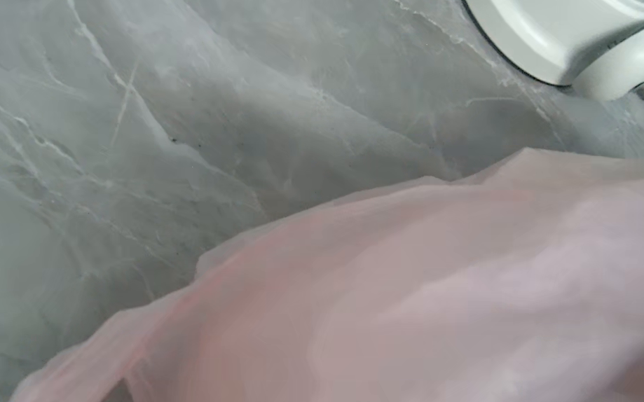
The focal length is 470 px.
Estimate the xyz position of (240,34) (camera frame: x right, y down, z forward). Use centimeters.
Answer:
(-3.6, -6.6, 20.0)

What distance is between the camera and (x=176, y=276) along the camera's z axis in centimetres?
15.1

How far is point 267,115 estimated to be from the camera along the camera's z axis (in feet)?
0.63

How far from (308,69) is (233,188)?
0.07 meters

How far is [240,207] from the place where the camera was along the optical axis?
17.2 centimetres

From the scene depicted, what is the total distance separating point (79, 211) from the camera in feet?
0.47

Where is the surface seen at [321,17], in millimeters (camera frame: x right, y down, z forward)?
(-2, -81, 228)

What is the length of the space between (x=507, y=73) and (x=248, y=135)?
0.17m

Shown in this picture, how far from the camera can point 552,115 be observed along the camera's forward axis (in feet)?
0.97

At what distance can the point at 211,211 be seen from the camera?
0.17 meters

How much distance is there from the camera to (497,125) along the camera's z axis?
26.7 cm

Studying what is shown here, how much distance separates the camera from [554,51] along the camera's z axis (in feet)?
0.94

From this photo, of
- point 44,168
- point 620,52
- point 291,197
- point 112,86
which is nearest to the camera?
point 44,168

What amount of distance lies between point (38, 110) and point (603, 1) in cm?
26.8

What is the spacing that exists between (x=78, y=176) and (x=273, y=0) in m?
0.12

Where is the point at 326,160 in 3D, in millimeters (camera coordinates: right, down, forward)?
(0, -16, 200)

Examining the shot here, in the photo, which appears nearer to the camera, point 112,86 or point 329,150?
point 112,86

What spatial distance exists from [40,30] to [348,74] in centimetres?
12.9

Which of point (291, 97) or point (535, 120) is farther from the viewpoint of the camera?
point (535, 120)

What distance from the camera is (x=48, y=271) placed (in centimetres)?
13.2

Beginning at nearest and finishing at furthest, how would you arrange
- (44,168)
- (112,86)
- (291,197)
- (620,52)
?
1. (44,168)
2. (112,86)
3. (291,197)
4. (620,52)

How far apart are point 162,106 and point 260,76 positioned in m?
0.05

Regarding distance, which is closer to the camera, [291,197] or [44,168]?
[44,168]
